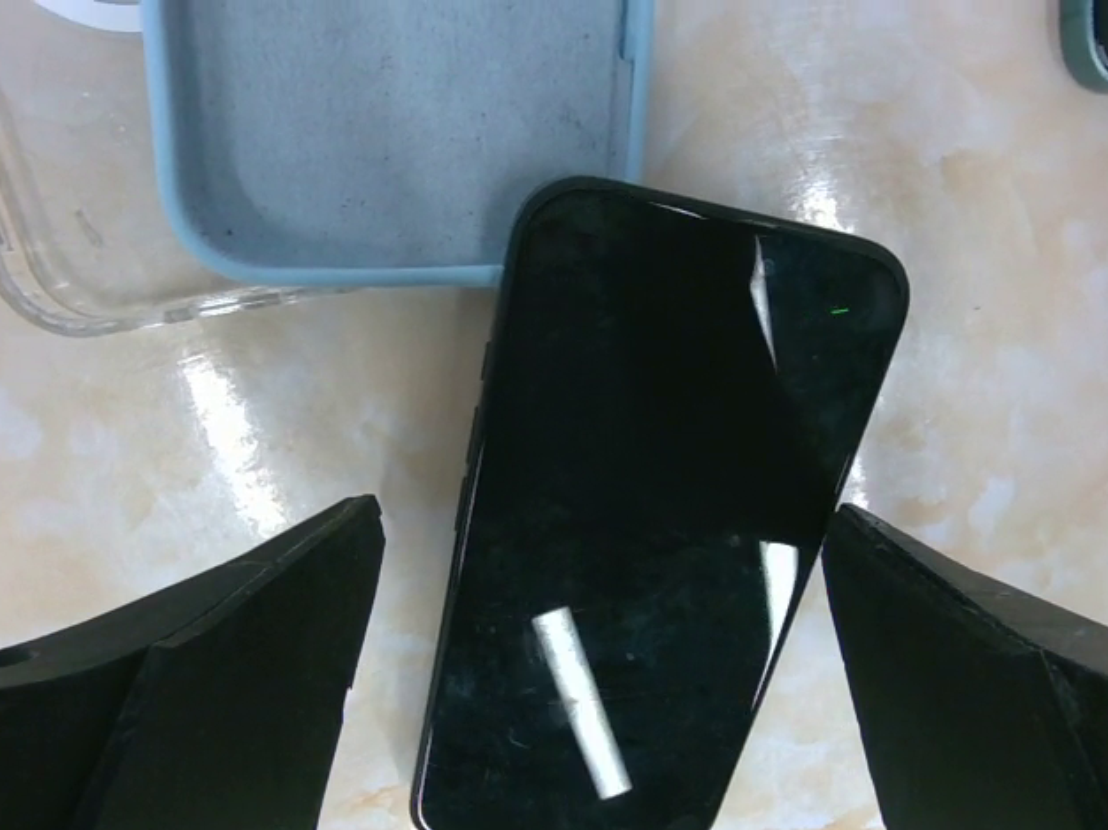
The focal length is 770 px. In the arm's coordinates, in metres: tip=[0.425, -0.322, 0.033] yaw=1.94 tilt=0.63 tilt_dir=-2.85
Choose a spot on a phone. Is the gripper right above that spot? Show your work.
Phone: at (700, 322)
Spot straight below the gripper: (595, 523)
Error right in the image ≈ 0.016 m
Error up in the image ≈ 0.040 m
Image right, in the arm's axes = (cos(yaw), sin(yaw)) = (cos(1.94), sin(1.94)) = (-0.361, 0.933)
Image up, in the arm's axes = (-sin(yaw), cos(yaw)) = (-0.933, -0.361)
Move = error right × image right + error up × image up = 0.016 × (-0.361, 0.933) + 0.040 × (-0.933, -0.361) = (-0.043, 0.000) m
New position = tip + move = (0.425, -0.322) + (-0.043, 0.000) = (0.382, -0.322) m
Length of the move = √((-0.043)² + 0.000²) = 0.043 m
Lined up (within 0.02 m)? 0.043 ≥ 0.02, so no
